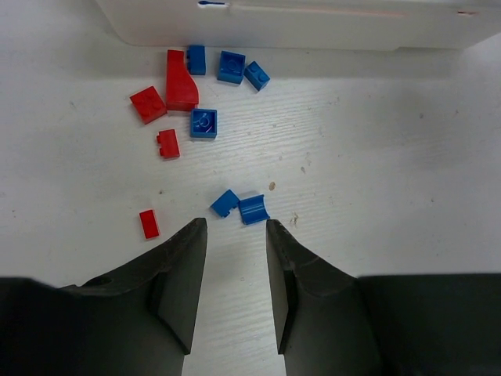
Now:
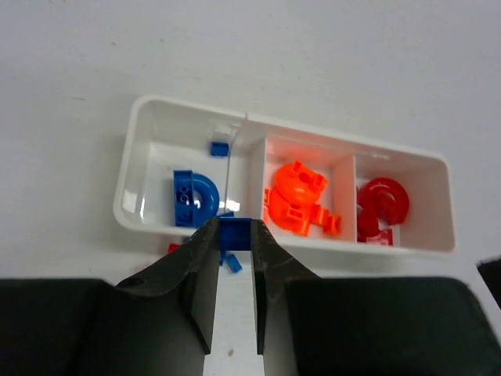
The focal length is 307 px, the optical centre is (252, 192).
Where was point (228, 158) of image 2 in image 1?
out of view
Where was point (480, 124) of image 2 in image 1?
out of view
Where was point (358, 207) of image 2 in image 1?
out of view
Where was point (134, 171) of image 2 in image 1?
out of view
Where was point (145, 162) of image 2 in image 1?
out of view
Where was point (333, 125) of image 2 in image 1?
out of view
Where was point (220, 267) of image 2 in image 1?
[240, 85]
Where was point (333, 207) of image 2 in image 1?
out of view
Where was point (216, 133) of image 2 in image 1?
out of view
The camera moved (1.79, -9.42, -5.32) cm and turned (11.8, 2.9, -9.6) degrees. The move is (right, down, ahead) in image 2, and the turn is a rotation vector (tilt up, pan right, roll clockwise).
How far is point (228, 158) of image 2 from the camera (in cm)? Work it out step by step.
Match in image 1: out of view, so can't triangulate
Depth ≈ 28.8 cm
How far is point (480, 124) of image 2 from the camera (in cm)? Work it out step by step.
Match in image 1: out of view, so can't triangulate
Depth ≈ 40.0 cm
